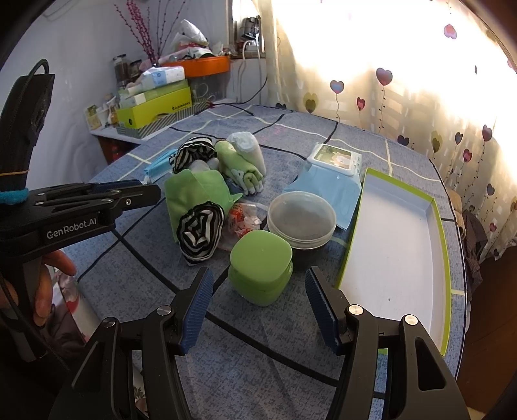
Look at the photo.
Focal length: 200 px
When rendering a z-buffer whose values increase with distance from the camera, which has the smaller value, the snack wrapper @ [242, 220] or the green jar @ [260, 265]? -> the green jar
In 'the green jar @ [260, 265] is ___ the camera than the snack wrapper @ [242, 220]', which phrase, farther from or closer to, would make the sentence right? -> closer to
